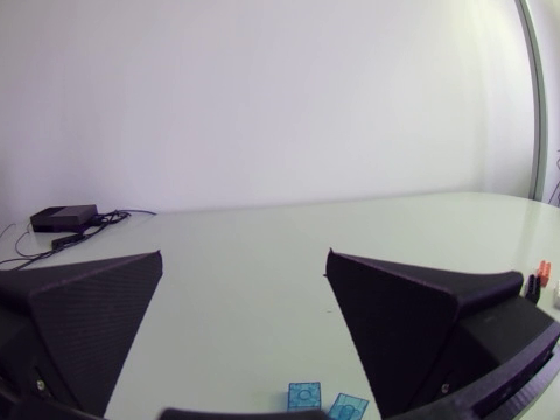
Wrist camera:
Distance from camera to pixel [244, 53]: does it exceed 1500 millimetres? Answer yes or no.

No

Please tell me the depth of pixel [312, 321] as seen from the camera. Give it in mm. Tell me briefly.

The photo places pixel [312, 321] at a depth of 340 millimetres.

depth from camera for pixel [239, 282]
Give it in mm. Tell me briefly.

In camera coordinates, pixel [239, 282] has a depth of 435 millimetres.

Please give distance of pixel [244, 53] from pixel [379, 203]. Give it in mm. Answer in a sentence.

Pixel [379, 203] lies at a distance from pixel [244, 53] of about 606 millimetres.

distance camera pixel [379, 203]
Give it in mm. Answer in a sentence.

In this image, the depth of pixel [379, 203] is roughly 789 millimetres.

What is the depth value of pixel [135, 20], in mm? Tell me briefly.

The distance between the lens and pixel [135, 20] is 577 millimetres.

Range to pixel [219, 135], in mm? Tell me briefly.

Pixel [219, 135] appears at a camera distance of 732 millimetres.

How far is pixel [463, 176] away from pixel [135, 20], in mm? Tell me briefly.

From pixel [463, 176] to pixel [135, 20] it is 1297 millimetres.

